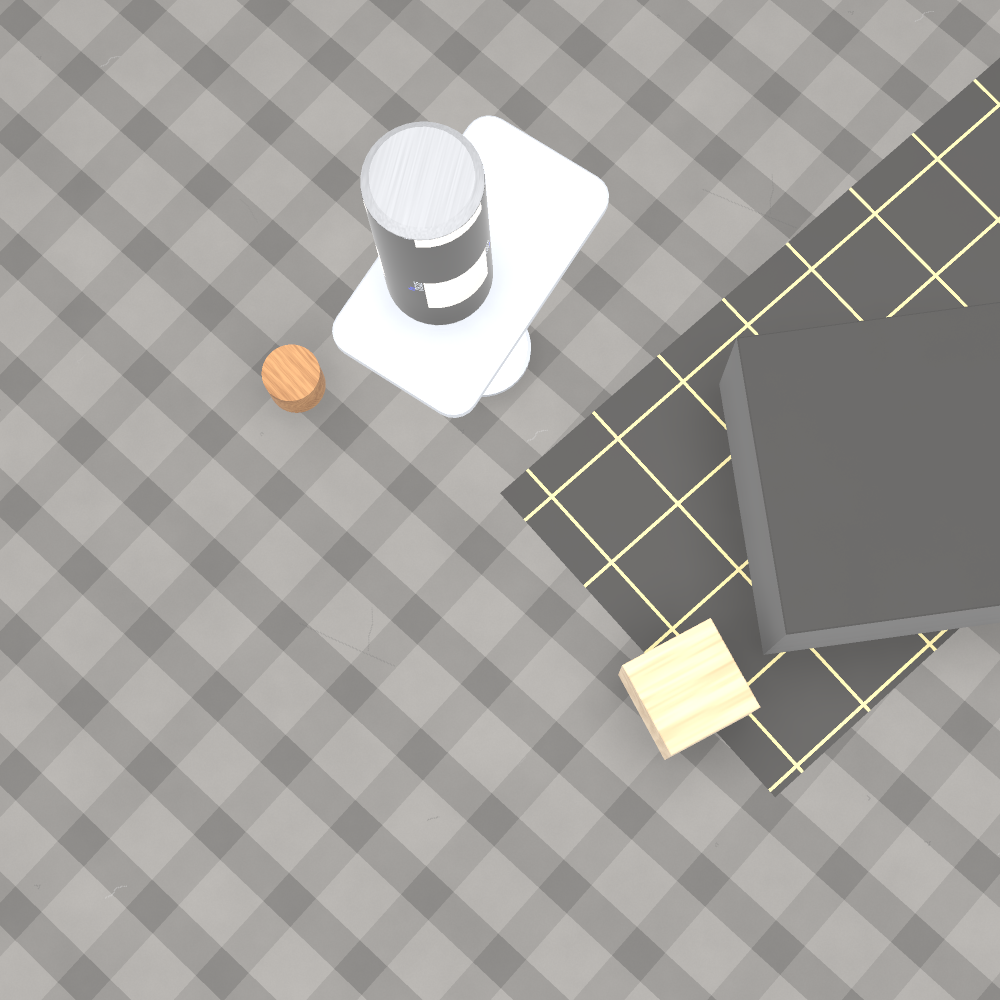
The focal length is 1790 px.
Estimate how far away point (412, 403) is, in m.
1.042
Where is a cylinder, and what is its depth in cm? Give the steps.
Position in the image: (293, 378)
Opposite edges: (278, 348), (309, 409)
Size in pixels = √((309 - 278)² + (409 - 348)²) = 68 px
Actual size ≈ 4.0 cm
Distance from the camera = focal length × actual size / size in pixels = 1790 × 4.0 / 68 = 105.3 cm
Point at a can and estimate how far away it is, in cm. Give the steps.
Position in the image: (429, 221)
Opposite edges: (373, 234), (487, 212)
Size in pixels = √((487 - 373)² + (234 - 212)²) = 116 px
Actual size ≈ 5.0 cm
Distance from the camera = focal length × actual size / size in pixels = 1790 × 5.0 / 116 = 77.2 cm
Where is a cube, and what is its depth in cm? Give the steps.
Position in the image: (687, 688)
Opposite edges: (640, 714), (735, 662)
Size in pixels = √((735 - 640)² + (714 - 662)²) = 108 px
Actual size ≈ 5.8 cm
Distance from the camera = focal length × actual size / size in pixels = 1790 × 5.8 / 108 = 96.1 cm
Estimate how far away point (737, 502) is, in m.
1.026
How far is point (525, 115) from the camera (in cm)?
107.5
